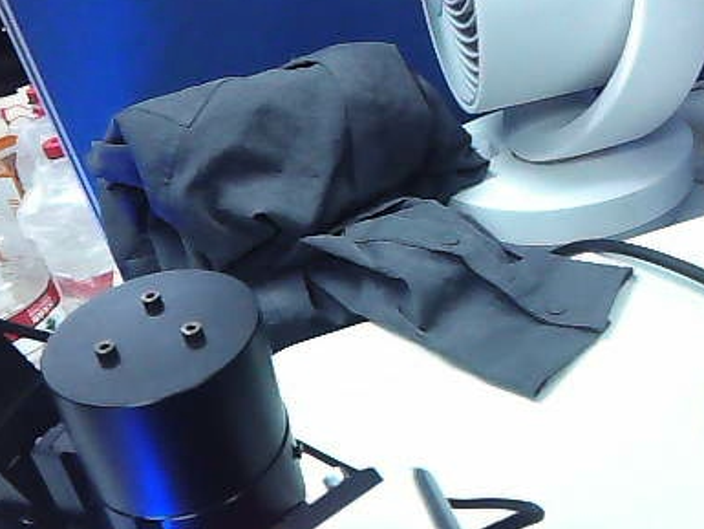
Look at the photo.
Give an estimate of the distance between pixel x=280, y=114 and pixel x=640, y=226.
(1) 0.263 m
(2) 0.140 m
(1) 0.263 m
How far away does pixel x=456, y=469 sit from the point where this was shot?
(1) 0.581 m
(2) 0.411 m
(2) 0.411 m
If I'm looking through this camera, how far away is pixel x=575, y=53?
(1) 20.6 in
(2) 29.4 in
(1) 20.6 in
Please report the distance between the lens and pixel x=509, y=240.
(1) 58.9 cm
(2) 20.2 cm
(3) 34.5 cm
(1) 58.9 cm
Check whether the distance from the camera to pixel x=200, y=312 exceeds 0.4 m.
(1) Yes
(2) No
(2) No
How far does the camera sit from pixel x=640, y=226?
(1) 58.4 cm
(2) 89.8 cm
(1) 58.4 cm
